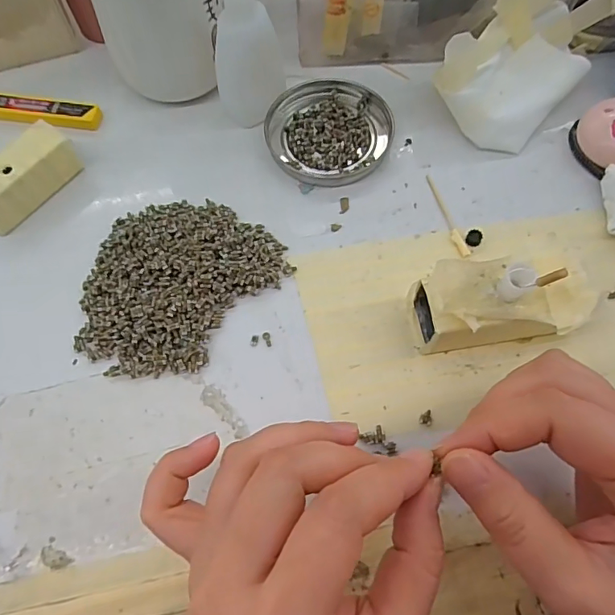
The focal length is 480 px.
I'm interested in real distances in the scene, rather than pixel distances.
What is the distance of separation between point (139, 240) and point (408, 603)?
22.1 centimetres

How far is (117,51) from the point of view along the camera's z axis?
0.296 metres

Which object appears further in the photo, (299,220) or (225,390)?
(299,220)

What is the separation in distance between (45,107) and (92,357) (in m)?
0.178

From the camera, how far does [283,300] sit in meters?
0.265

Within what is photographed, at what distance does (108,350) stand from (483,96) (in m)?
0.260

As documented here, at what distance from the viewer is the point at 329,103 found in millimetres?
317

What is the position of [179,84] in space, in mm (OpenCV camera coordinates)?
(-81, -141, 306)

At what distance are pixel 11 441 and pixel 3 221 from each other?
0.124m

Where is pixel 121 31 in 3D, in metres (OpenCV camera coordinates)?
(-0.110, -0.163, 0.285)

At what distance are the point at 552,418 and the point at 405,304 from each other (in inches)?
4.60

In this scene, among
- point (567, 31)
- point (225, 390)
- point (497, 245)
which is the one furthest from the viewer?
point (567, 31)

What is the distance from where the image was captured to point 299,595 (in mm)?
131

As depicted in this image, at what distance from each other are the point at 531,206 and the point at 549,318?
0.096m

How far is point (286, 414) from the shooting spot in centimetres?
24.1

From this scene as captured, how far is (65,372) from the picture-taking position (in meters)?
0.251

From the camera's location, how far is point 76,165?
298 mm

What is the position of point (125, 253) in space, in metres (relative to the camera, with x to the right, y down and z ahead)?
(-0.102, -0.030, 0.271)

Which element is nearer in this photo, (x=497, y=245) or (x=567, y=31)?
(x=497, y=245)

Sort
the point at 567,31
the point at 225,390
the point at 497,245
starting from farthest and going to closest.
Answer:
the point at 567,31
the point at 497,245
the point at 225,390

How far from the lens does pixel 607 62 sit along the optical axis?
1.087ft

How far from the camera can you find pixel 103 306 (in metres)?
0.258
